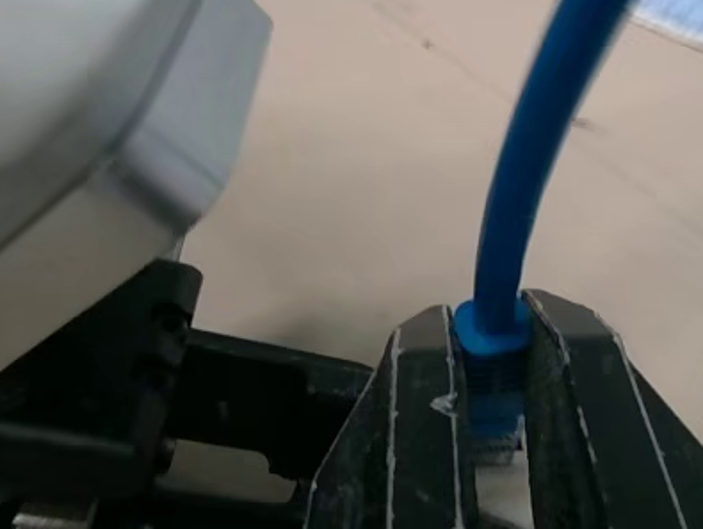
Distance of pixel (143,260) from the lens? ~3 inches
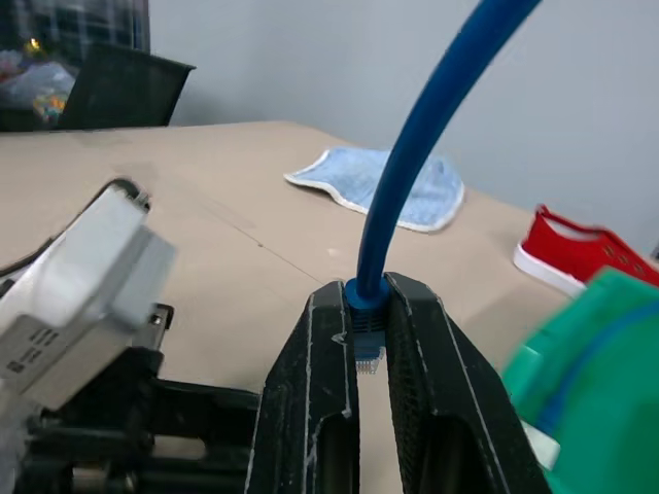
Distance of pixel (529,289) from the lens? ~15 inches
